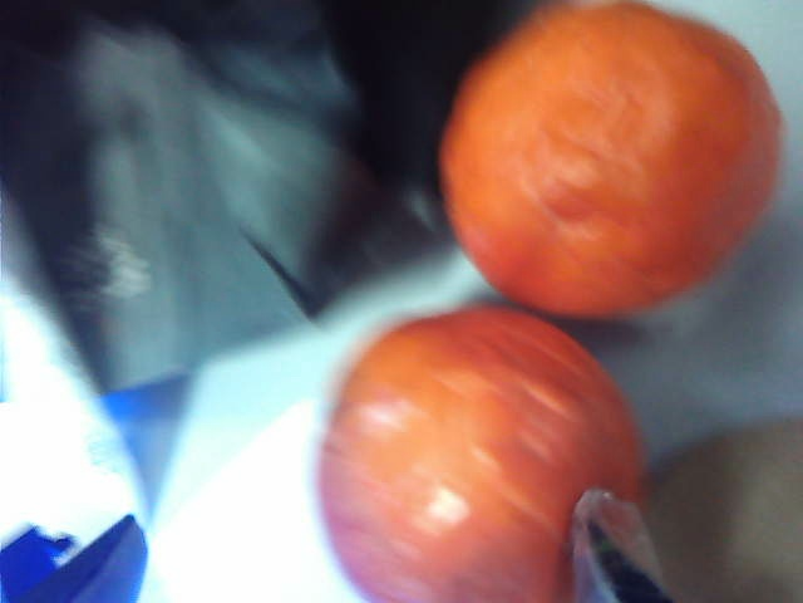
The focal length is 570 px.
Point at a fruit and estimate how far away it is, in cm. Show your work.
Location: (611, 147)
Opposite edges: (453, 112), (762, 211)
Size in the image = √((762 − 453)² + (211 − 112)²) = 324 px
Real size ≈ 7.2 cm
Depth = focal length × real size ÷ size in the image = 570 × 7.2 ÷ 324 = 12.7 cm
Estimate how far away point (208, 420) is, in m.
0.249
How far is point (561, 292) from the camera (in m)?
0.134
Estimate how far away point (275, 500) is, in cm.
22.0
